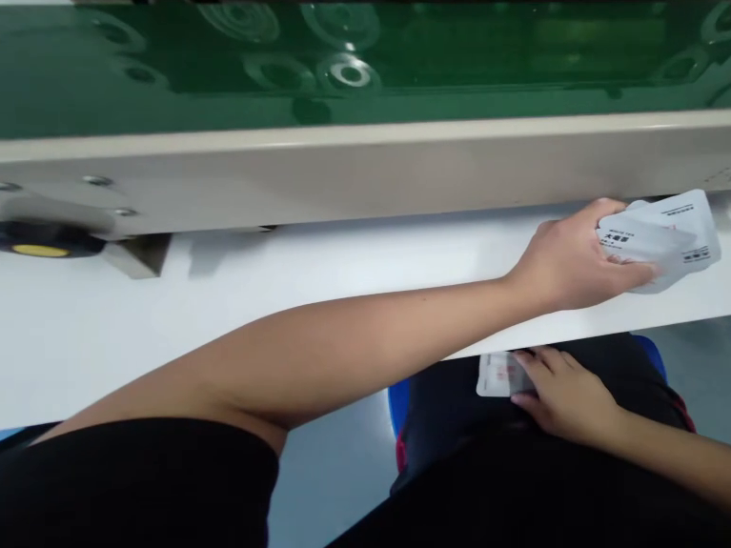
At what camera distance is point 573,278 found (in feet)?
0.538

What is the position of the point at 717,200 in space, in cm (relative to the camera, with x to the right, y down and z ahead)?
(33.9, -9.8, 19.3)

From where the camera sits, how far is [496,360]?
1.111 feet

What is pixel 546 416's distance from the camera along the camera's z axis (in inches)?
10.81

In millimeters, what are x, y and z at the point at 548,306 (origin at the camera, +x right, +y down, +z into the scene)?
(116, 30, 178)

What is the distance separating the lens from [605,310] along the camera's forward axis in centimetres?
20.5

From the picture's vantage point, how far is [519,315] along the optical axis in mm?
186

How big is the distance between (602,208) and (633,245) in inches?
1.56

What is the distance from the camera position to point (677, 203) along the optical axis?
0.401 ft

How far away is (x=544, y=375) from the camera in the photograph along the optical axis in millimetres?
288

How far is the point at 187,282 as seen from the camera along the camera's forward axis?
339 millimetres

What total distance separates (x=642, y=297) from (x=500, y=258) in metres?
0.134

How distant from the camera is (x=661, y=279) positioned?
0.173 meters

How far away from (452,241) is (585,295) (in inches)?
5.43

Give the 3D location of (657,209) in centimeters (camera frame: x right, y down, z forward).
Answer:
(16.7, -5.1, 13.1)
